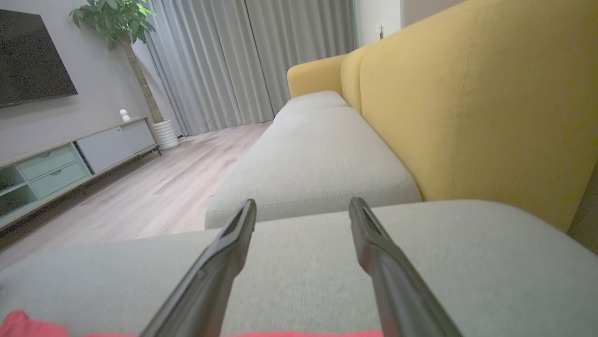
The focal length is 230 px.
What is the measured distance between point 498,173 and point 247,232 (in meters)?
0.527

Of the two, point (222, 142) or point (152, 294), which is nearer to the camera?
point (152, 294)

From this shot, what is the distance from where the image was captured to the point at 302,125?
1.068 metres

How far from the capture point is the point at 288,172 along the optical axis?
0.633 m

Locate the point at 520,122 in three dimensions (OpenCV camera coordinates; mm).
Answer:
(384, -112, 384)

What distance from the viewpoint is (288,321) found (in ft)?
0.753

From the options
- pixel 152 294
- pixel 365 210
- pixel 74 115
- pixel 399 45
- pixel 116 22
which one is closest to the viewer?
pixel 365 210

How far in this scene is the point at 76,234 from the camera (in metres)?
1.374

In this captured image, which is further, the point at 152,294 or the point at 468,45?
the point at 468,45

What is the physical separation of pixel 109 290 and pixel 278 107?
3491 mm

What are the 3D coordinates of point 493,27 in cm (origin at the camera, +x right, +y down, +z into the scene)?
(30.7, -25.3, 34.6)

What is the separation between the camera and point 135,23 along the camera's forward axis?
2.460 meters

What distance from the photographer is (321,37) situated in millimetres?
3076

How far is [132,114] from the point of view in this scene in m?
2.878

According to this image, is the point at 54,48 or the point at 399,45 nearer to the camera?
the point at 399,45

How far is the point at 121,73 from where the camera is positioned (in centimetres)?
278.9

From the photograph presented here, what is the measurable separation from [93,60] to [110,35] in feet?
1.280

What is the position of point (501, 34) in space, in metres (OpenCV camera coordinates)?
(0.317, -0.240, 0.344)

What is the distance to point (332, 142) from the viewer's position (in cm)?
78.0

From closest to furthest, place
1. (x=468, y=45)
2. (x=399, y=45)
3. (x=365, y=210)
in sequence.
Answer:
(x=365, y=210) → (x=468, y=45) → (x=399, y=45)

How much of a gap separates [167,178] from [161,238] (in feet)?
5.851

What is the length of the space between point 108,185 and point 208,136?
4.884 ft

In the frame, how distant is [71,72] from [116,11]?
824 millimetres
